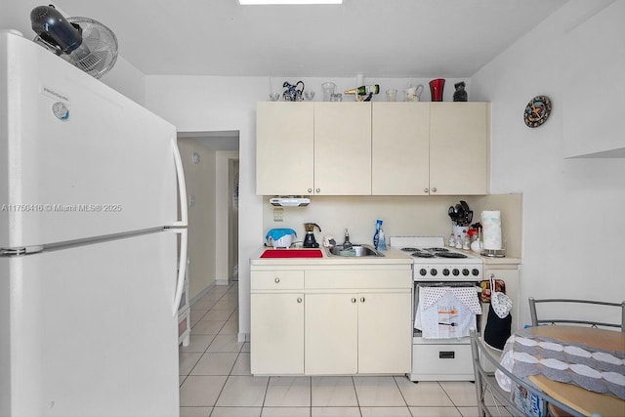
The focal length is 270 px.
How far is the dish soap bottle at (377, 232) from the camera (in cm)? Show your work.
Opposite edges: (379, 218), (375, 248)
Real span ≈ 27.6 cm
Span in the image = √((379 − 375)² + (248 − 218)²) = 30 px
Depth = focal length × real span / span in the image = 270 × 27.6 / 30 = 248.4 cm
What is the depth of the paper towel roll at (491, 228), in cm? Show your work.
Opposite edges: (490, 210), (493, 250)
Real span ≈ 30.3 cm
Span in the image = √((493 − 490)² + (250 − 210)²) = 40 px
Depth = focal length × real span / span in the image = 270 × 30.3 / 40 = 204.5 cm
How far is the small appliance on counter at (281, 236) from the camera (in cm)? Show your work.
Opposite edges: (265, 238), (296, 238)
Real span ≈ 28.3 cm
Span in the image = 296 − 265 = 31 px
Depth = focal length × real span / span in the image = 270 × 28.3 / 31 = 246.5 cm
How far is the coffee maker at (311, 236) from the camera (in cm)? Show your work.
Opposite edges: (312, 222), (312, 248)
Real span ≈ 24.1 cm
Span in the image = 248 − 222 = 26 px
Depth = focal length × real span / span in the image = 270 × 24.1 / 26 = 250.3 cm
